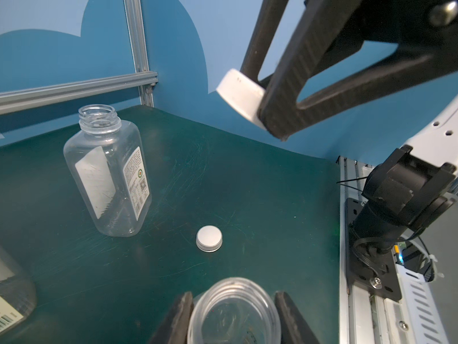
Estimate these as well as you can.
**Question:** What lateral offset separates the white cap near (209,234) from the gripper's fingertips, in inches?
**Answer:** 1.6 in to the left

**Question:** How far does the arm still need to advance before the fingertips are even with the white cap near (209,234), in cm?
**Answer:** 16.6 cm

